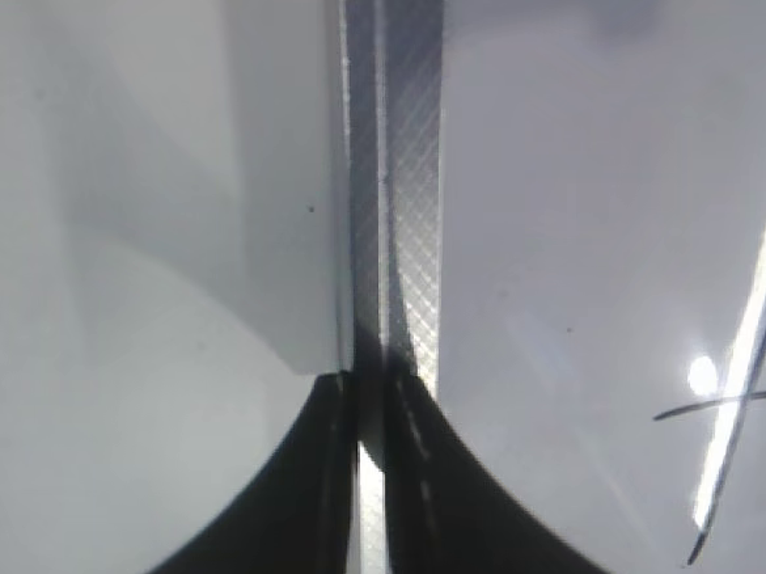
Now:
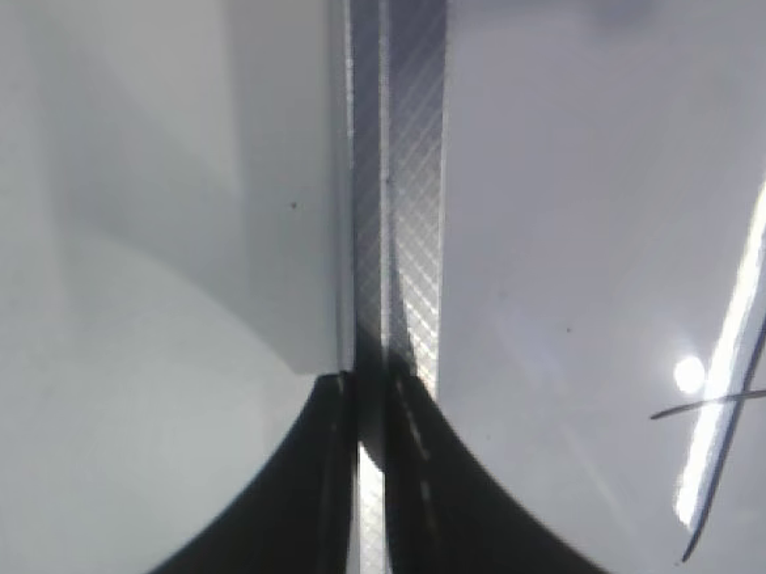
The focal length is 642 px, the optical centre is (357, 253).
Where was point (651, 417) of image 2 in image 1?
[654, 418]
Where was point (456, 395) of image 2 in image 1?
[458, 394]
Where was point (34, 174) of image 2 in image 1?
[45, 178]
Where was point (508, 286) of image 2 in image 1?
[515, 287]
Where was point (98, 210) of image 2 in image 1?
[108, 213]
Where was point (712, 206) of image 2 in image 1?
[721, 207]
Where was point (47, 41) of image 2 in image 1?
[58, 47]
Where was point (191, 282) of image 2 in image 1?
[200, 284]
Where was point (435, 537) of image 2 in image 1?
on the gripper
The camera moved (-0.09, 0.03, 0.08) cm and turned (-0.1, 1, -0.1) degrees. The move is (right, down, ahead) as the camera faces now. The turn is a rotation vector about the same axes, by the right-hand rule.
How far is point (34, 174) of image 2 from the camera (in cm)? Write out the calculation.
Match in image 1: (45, 178)
Lens distortion: small
With the camera's turn undone = (45, 178) rotated by (0.1, -1, 0.1) degrees = (31, 176)
Parallax in x = 31 - 34 = -3 px, too small to triangulate
Estimated depth ≈ 12.3 cm
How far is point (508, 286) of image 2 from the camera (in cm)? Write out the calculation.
Match in image 1: (515, 287)
Lens distortion: small
With the camera's turn undone = (515, 287) rotated by (0.1, -1, 0.1) degrees = (503, 286)
Parallax in x = 503 - 508 = -5 px, too small to triangulate
Estimated depth ≈ 14.8 cm
